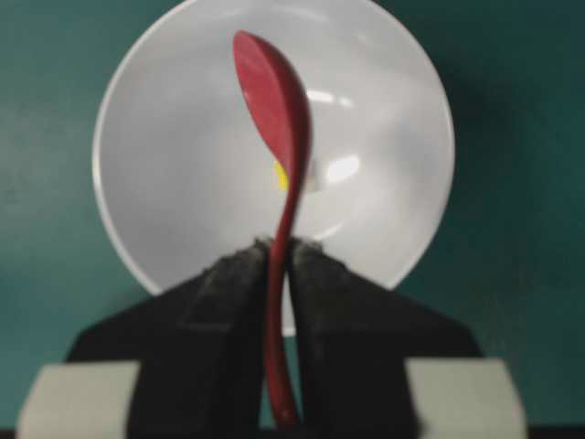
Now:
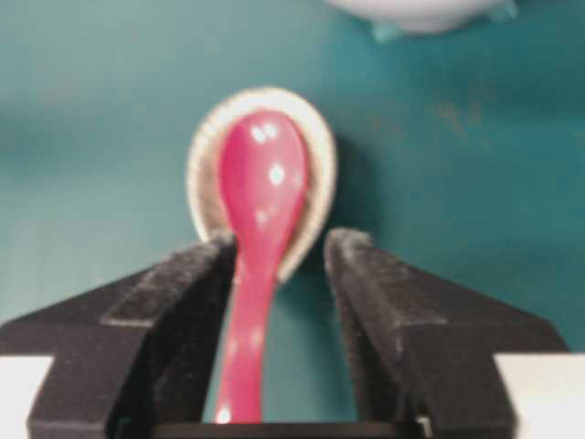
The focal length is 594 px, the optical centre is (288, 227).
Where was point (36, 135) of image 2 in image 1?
out of view
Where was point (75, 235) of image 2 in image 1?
out of view
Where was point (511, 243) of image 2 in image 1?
out of view
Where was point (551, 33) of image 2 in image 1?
hidden
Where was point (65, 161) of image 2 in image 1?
out of view
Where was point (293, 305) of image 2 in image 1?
out of view
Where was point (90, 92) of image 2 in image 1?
out of view
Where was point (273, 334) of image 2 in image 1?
out of view
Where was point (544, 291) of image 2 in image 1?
out of view
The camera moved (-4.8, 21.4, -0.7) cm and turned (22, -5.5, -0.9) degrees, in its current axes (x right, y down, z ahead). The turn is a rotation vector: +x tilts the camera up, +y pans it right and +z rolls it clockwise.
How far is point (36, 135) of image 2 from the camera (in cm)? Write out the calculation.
In image 1: out of view, so can't triangulate
Depth by eye ~ 32.1 cm
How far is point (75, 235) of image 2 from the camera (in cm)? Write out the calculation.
In image 1: out of view, so can't triangulate
Depth by eye ~ 28.8 cm
